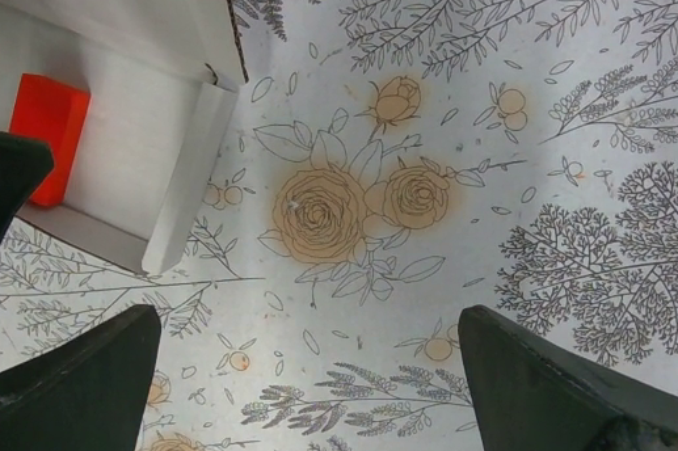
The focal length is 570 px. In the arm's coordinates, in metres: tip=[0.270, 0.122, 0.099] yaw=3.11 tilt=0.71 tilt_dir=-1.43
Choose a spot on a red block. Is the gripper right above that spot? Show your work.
Red block: at (53, 105)
Where the gripper would land: (344, 250)
Offset right in the image ≈ -0.119 m
Offset up in the image ≈ 0.062 m
Image right, in the arm's axes = (cos(yaw), sin(yaw)) = (cos(3.11), sin(3.11)) = (-1.000, 0.032)
Image up, in the arm's axes = (-sin(yaw), cos(yaw)) = (-0.032, -1.000)
Move = offset right × image right + offset up × image up = -0.119 × (-1.000, 0.032) + 0.062 × (-0.032, -1.000) = (0.117, -0.066) m
Target = tip + move = (0.270, 0.122) + (0.117, -0.066) = (0.387, 0.056) m
Distance to move = √(0.117² + (-0.066)²) = 0.134 m
Lined up (within 0.02 m)? 0.134 ≥ 0.02, so no
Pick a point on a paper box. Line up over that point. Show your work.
Paper box: at (1, 20)
Where the gripper would land: (344, 250)
Offset right in the image ≈ -0.148 m
Offset up in the image ≈ 0.099 m
Image right, in the arm's axes = (cos(yaw), sin(yaw)) = (cos(3.11), sin(3.11)) = (-1.000, 0.032)
Image up, in the arm's axes = (-sin(yaw), cos(yaw)) = (-0.032, -1.000)
Move = offset right × image right + offset up × image up = -0.148 × (-1.000, 0.032) + 0.099 × (-0.032, -1.000) = (0.145, -0.104) m
Target = tip + move = (0.270, 0.122) + (0.145, -0.104) = (0.415, 0.018) m
Distance to move = √(0.145² + (-0.104)²) = 0.178 m
Lined up before moving (within 0.02 m)? 0.178 ≥ 0.02, so no
